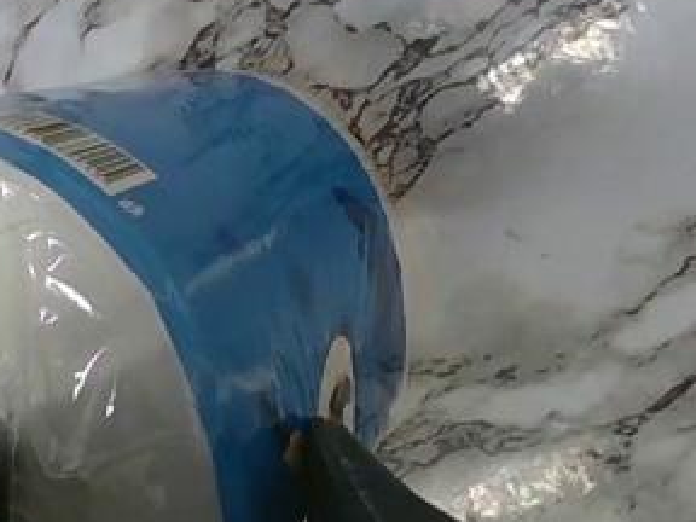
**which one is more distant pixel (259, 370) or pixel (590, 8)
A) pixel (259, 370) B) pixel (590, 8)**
B

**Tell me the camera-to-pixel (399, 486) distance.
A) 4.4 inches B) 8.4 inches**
A

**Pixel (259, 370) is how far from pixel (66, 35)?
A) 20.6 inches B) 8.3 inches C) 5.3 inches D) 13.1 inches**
C

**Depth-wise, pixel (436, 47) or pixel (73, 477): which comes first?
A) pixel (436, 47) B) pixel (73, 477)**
B

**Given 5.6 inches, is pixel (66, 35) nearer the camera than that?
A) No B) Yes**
A

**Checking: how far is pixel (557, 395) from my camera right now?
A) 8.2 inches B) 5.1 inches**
A

